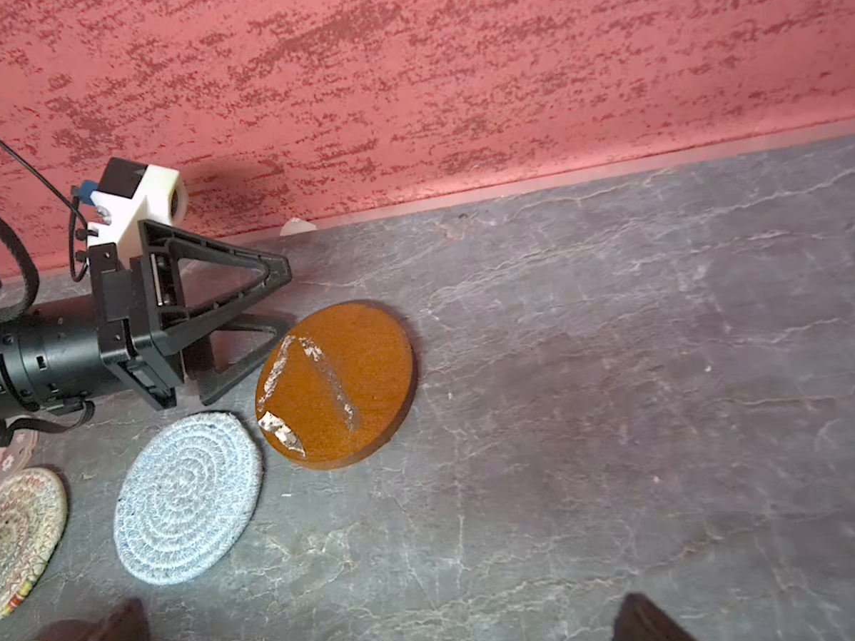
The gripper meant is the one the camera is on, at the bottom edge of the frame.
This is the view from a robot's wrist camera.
Does the extended centerline of the gripper come within 5 centimetres of the brown disc at (337, 379)?
no
How much more forward travel do the fingers need to be level with the brown disc at (337, 379)?
approx. 20.6 centimetres
